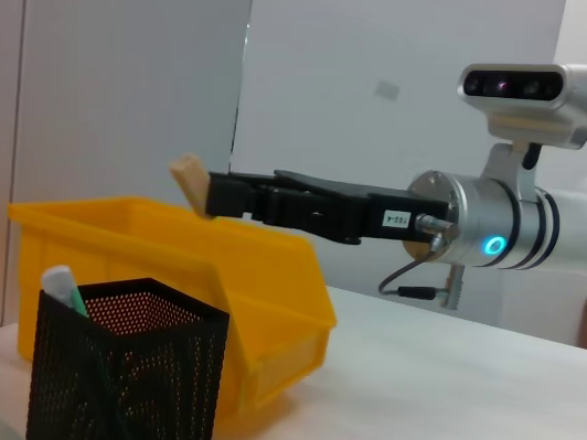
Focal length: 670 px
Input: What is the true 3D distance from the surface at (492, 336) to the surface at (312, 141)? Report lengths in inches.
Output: roughly 13.8 in
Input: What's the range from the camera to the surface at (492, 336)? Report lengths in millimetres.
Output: roughly 750 mm
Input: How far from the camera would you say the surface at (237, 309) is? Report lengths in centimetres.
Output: roughly 54.9 cm
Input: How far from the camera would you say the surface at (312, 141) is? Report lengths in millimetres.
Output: roughly 921 mm
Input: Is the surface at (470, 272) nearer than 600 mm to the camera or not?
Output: no
